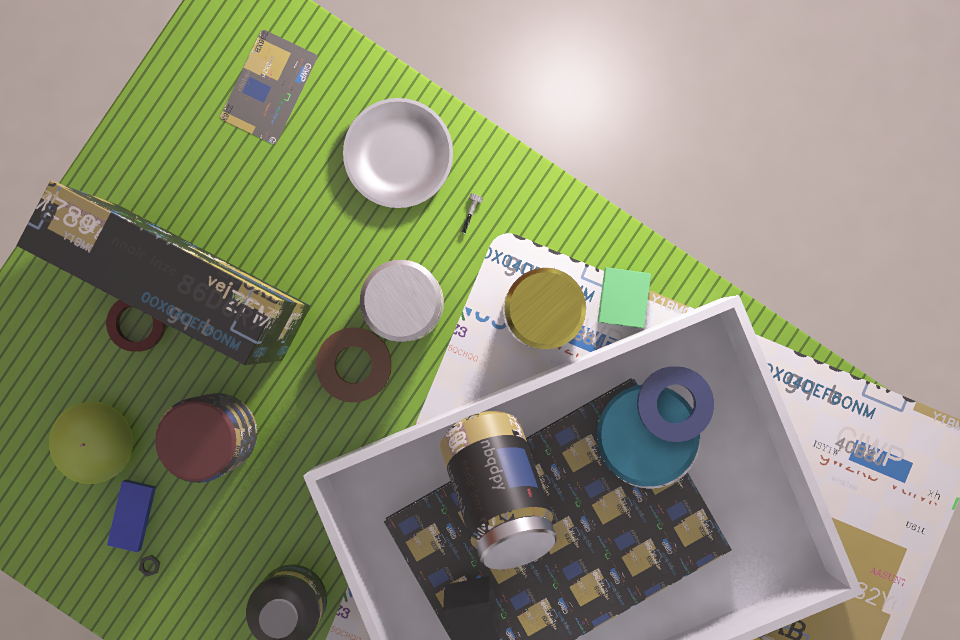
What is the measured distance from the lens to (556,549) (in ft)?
5.743

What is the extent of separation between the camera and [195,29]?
179.2 centimetres

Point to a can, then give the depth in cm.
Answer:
(642, 447), 170.9 cm

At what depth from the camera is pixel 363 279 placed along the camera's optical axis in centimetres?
179.1

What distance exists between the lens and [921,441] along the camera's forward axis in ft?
5.868

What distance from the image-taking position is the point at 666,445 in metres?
1.706

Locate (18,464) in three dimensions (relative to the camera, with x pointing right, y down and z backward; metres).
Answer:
(-0.398, 0.125, -1.789)

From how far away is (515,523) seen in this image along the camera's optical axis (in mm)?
1614

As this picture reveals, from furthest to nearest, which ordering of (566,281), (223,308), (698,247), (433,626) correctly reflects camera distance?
1. (698,247)
2. (433,626)
3. (566,281)
4. (223,308)

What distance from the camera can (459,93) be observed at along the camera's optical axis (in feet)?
7.993

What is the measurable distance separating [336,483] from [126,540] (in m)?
0.185

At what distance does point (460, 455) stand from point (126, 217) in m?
0.325

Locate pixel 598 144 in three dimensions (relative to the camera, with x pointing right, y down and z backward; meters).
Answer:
(0.139, -0.206, -2.436)

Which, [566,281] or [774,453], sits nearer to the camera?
[566,281]

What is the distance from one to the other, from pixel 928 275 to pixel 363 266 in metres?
0.899

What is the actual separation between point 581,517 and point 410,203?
0.999 ft

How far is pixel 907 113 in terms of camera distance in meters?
2.436

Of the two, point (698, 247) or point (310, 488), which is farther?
point (698, 247)
